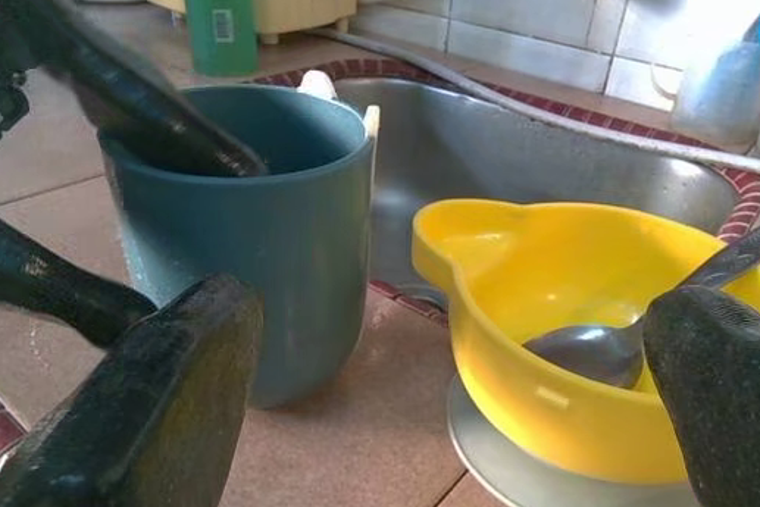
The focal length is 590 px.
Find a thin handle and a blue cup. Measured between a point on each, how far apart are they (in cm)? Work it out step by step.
Thin handle: pixel (747, 252), depth ≈ 20.0 cm
Blue cup: pixel (285, 229), depth ≈ 16.2 cm
Difference across the image ≈ 14.9 cm
Depth difference = 20.0 − 16.2 = 3.8 cm
Total distance = √(difference across the image² + depth difference²) = √(14.9² + 3.8²) = 15.4 cm
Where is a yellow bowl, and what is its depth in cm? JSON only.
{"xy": [521, 272], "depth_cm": 22.7}
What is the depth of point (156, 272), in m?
0.172
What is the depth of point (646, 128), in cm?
50.7
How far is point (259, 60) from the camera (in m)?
0.583
